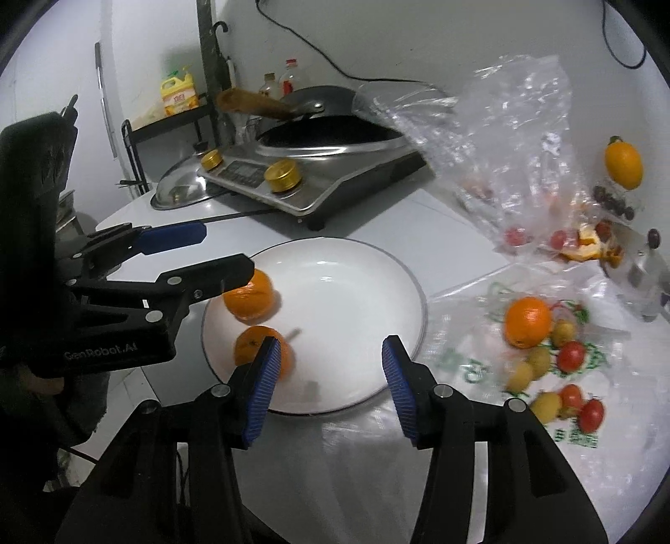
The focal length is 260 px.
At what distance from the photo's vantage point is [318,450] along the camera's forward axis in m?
0.137

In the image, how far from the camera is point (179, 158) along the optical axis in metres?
0.954

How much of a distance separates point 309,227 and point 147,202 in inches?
20.15

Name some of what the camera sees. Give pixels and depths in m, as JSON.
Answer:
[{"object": "printed plastic bag", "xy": [461, 368], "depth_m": 0.173}]

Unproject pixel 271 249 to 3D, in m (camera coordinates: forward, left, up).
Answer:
(0.254, 0.060, 0.025)

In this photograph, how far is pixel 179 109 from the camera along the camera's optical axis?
723 millimetres

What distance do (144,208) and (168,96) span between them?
1.917ft

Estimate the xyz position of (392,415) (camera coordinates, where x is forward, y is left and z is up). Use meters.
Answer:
(0.151, -0.042, -0.095)

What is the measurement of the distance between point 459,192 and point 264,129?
15.35 inches

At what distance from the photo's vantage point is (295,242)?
0.259 m

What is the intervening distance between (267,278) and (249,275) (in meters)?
0.073

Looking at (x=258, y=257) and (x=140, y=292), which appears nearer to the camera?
(x=140, y=292)

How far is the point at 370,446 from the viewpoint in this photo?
13.7 centimetres

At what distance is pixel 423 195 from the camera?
0.398 m

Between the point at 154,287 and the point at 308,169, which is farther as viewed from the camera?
the point at 308,169

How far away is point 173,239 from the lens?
16.0 cm

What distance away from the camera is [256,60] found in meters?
0.675

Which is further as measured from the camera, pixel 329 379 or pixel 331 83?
pixel 331 83
